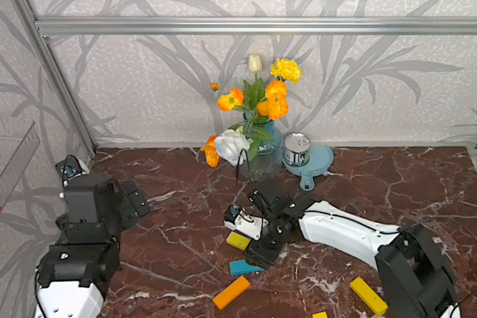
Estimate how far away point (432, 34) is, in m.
1.012
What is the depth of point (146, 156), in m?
1.219
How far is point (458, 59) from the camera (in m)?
1.067
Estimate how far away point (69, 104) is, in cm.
111.5
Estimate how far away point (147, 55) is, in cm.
104.6
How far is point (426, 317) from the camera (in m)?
0.582
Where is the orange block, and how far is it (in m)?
(228, 295), 0.931 m
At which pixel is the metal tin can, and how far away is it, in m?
(297, 144), 1.162 m
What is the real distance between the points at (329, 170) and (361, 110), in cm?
19.9
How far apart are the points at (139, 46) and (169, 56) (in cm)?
7.6
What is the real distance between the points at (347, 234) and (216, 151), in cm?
35.6
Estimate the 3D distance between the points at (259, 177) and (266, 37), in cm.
36.6
